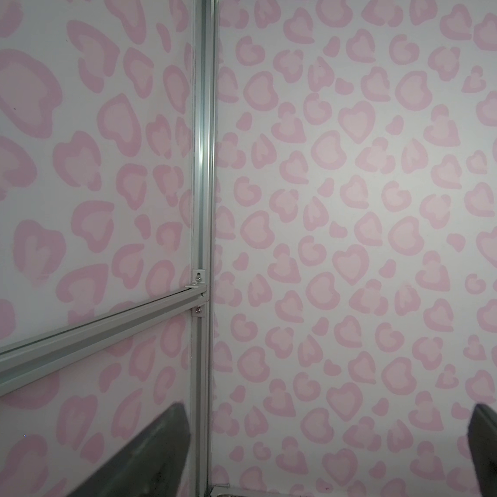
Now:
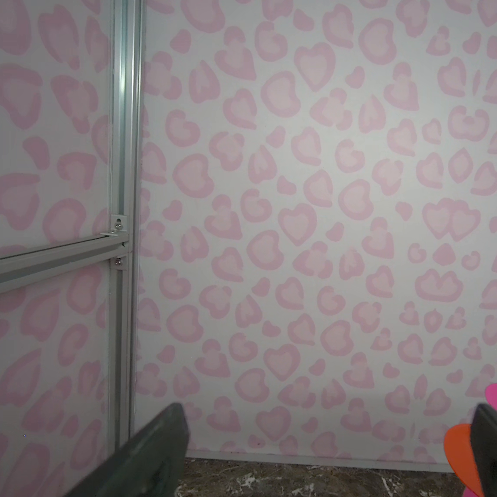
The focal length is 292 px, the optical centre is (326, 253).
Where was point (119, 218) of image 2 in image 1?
[199, 272]
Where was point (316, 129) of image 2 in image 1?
[362, 176]
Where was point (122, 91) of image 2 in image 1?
[200, 168]
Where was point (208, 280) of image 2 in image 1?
[273, 322]
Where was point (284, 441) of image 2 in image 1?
[352, 487]
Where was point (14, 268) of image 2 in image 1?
[127, 320]
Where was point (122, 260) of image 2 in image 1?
[201, 308]
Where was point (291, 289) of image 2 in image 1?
[349, 328]
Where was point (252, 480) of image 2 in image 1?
out of view
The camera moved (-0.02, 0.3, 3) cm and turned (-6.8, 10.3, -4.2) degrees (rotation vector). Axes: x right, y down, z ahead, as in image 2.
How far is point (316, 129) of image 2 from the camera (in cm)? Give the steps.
In image 1: (362, 176)
Lens distortion: small, but non-square pixels can throw off triangulation
Estimated depth ≈ 53.7 cm
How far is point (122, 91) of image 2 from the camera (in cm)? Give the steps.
In image 1: (200, 168)
Lens distortion: small, but non-square pixels can throw off triangulation
Estimated depth ≈ 46.4 cm
